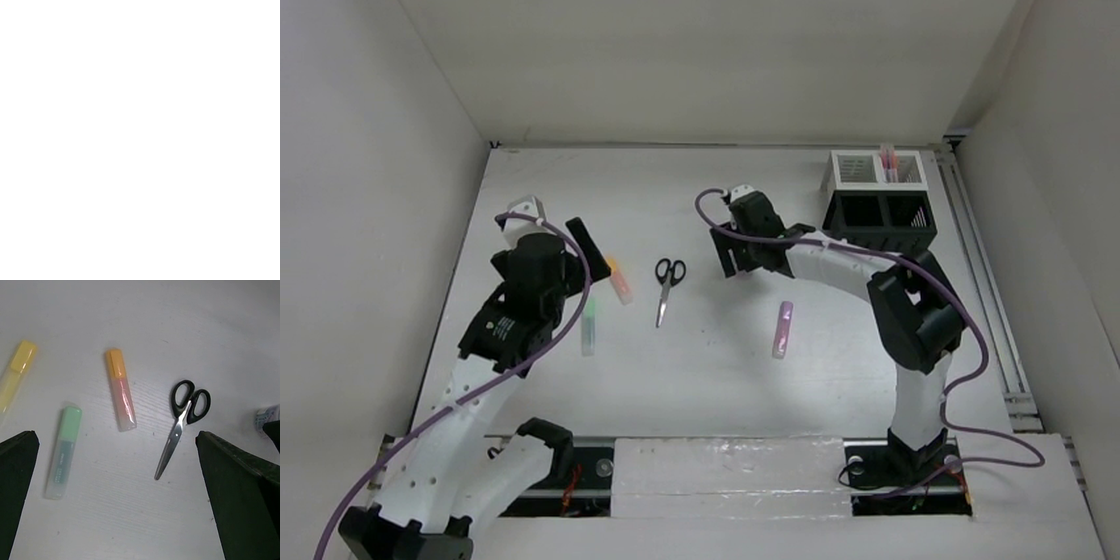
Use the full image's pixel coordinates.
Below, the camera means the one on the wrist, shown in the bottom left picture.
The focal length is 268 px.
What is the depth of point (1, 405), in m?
0.33
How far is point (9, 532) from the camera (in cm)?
11.5
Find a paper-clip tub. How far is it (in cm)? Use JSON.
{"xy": [276, 416], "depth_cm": 40.6}
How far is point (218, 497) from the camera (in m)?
0.12
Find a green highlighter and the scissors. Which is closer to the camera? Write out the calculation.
Green highlighter: at (63, 452), depth: about 33.9 cm
Scissors: at (182, 422), depth: about 40.2 cm
Compare the depths: 33.9 < 40.2
Closer to the camera: green highlighter
